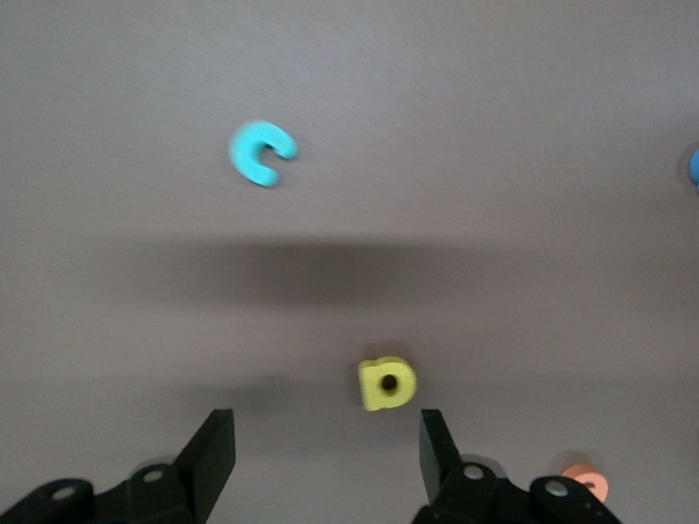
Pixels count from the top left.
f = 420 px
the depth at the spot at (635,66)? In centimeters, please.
18.8 cm
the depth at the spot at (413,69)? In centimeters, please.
17.9 cm
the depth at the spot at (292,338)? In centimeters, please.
19.9 cm
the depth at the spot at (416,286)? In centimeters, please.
20.0 cm
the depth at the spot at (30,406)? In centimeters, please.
19.3 cm
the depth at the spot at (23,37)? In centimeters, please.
16.2 cm
